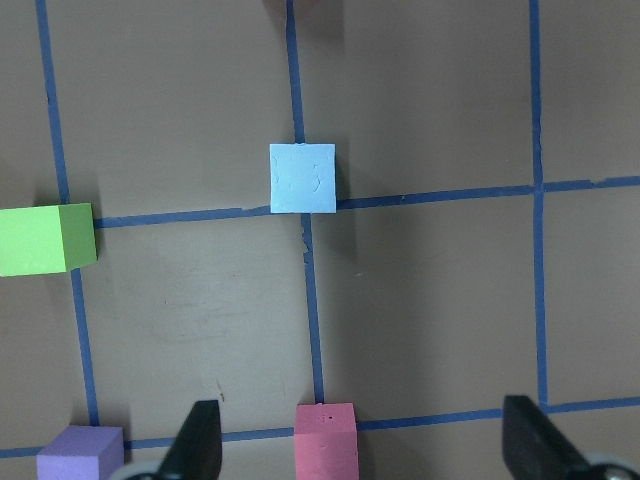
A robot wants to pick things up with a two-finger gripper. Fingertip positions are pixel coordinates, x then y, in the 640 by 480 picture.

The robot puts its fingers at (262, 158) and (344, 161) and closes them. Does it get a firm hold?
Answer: Yes

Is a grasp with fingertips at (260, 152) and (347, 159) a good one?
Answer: Yes

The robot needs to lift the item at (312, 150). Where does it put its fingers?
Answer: [[262, 179], [344, 179]]

